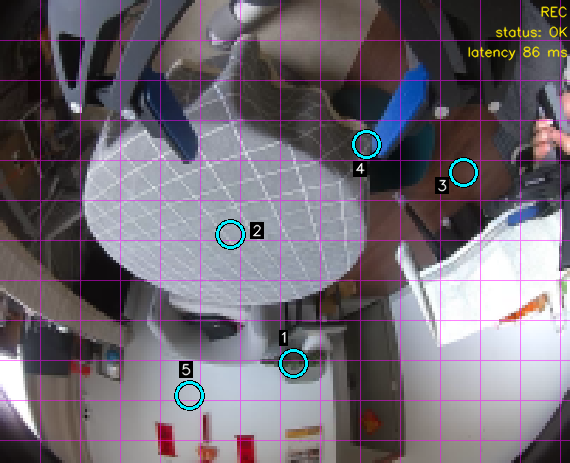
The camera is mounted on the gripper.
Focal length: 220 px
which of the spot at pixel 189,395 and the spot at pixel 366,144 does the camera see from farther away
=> spot at pixel 189,395
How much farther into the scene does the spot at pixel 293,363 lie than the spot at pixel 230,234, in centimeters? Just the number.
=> 110.3
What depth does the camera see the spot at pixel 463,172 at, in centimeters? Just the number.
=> 82.7
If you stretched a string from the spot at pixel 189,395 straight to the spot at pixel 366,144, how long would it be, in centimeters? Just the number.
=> 185.4
